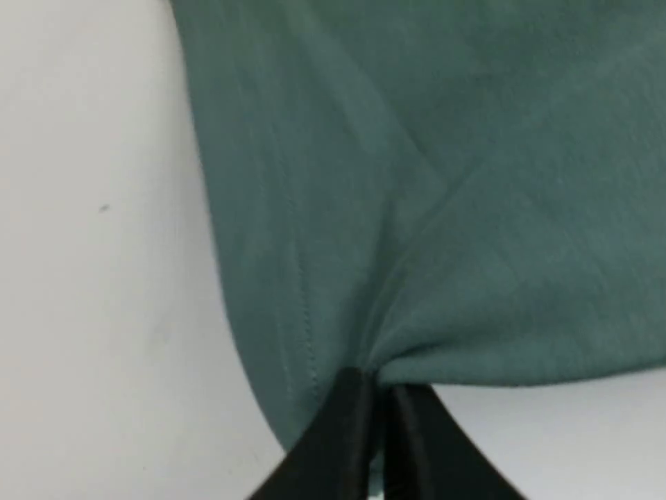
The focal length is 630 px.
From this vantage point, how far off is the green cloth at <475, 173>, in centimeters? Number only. 17.0
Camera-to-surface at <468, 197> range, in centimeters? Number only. 17.1
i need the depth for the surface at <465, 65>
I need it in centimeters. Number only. 16.8
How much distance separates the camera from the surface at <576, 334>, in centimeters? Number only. 16.6
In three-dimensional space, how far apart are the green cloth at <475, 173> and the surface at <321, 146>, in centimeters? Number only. 4.7
